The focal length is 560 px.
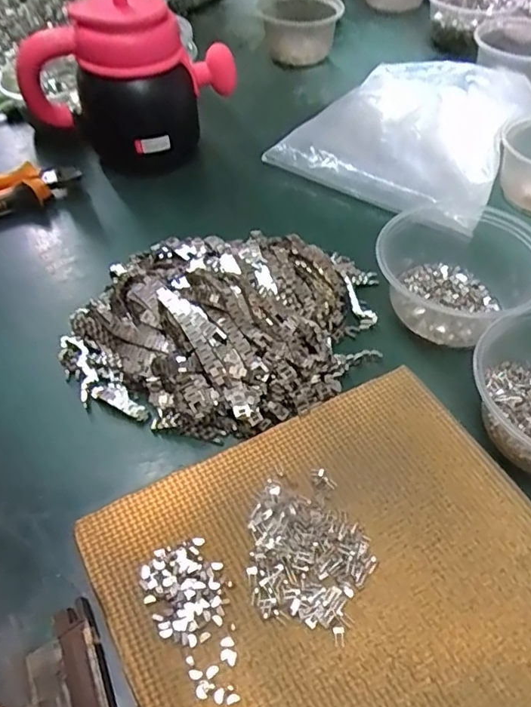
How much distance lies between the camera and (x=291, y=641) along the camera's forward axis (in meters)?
0.300

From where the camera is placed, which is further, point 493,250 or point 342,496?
point 493,250

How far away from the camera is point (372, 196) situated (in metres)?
0.580

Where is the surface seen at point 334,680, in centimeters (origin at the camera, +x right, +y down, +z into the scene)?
(3.7, 17.7, 28.6)

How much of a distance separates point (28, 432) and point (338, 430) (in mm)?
223

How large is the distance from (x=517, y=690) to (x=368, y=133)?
0.541 meters

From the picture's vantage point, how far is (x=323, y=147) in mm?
615

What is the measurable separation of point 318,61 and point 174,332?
1.791 feet

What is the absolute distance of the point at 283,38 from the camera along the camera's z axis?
0.735 metres

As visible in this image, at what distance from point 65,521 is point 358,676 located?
0.203 m

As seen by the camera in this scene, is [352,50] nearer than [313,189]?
No

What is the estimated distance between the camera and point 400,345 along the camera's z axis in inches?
18.28

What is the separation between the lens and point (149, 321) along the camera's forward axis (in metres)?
0.429

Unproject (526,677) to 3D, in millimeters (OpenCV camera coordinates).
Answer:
(143, 177, 285)

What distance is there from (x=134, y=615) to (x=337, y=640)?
4.55 inches

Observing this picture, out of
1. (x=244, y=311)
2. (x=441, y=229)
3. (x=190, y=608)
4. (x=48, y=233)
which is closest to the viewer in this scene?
(x=190, y=608)

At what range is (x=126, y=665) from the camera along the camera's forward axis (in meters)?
0.294

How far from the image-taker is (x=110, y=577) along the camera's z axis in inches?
12.82

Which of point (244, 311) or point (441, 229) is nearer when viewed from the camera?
point (244, 311)

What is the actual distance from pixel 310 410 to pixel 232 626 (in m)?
0.159

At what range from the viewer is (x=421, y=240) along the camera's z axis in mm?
489

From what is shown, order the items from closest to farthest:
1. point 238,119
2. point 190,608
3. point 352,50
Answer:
point 190,608 < point 238,119 < point 352,50

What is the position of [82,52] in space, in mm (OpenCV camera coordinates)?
(-160, -263, 521)
